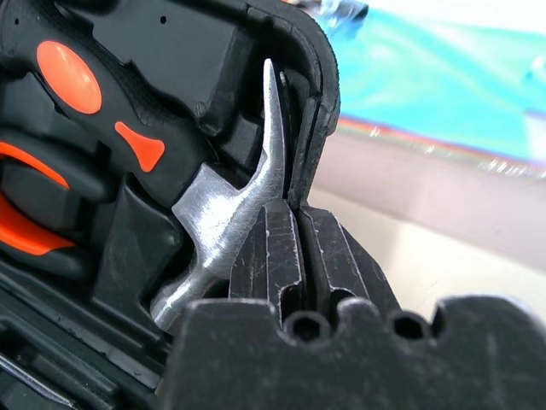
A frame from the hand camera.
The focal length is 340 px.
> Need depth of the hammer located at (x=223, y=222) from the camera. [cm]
11.5 cm.
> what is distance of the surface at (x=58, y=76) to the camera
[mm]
139 mm.
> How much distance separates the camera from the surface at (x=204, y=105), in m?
0.116 m.
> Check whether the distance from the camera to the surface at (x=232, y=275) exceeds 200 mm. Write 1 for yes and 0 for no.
0
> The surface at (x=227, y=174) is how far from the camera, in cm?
11.9 cm.
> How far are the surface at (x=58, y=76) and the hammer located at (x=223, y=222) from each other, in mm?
96 mm.
